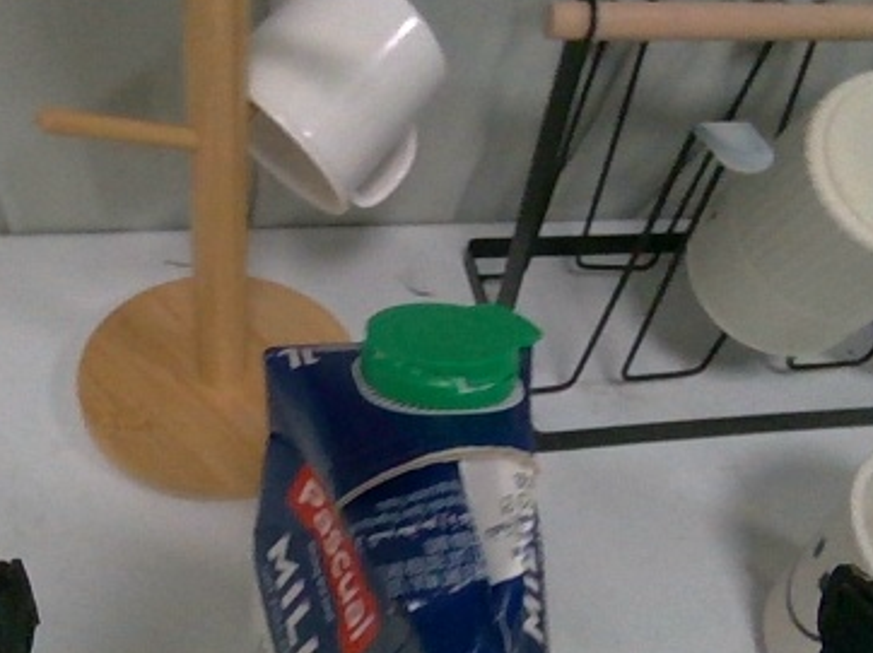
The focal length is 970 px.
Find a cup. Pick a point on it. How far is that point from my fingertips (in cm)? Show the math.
Where the fingertips would meet: pixel (405, 572), depth ≈ 10.2 cm
Cup: pixel (346, 54), depth ≈ 33.4 cm
Ahead = object depth - fingertip depth = 33.4 - 10.2 = 23.2 cm
Right of the fingertips ≈ 0.0 cm
Down from the fingertips ≈ -13.1 cm
Distance = √(ahead² + right² + down²) = √(23.2² + 0.0² + (-13.1)²) = 26.6 cm
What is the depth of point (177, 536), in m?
0.384
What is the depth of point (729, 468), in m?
0.427
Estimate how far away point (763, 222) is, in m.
0.346
